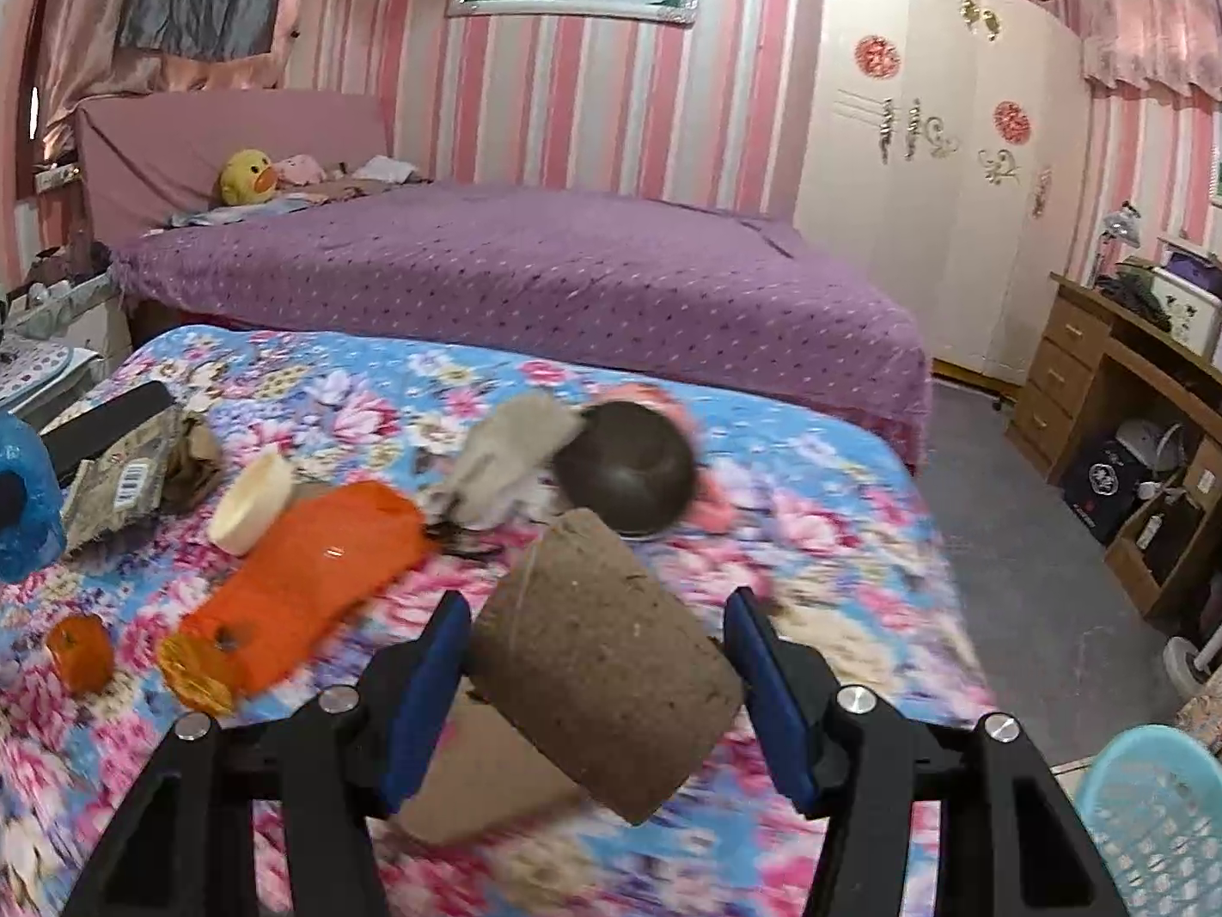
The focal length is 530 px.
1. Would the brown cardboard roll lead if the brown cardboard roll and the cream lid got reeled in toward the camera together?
Yes
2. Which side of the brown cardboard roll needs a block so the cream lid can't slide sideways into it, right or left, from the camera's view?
Left
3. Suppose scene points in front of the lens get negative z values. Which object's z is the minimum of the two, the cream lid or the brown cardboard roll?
The cream lid
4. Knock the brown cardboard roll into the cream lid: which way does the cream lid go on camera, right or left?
Left
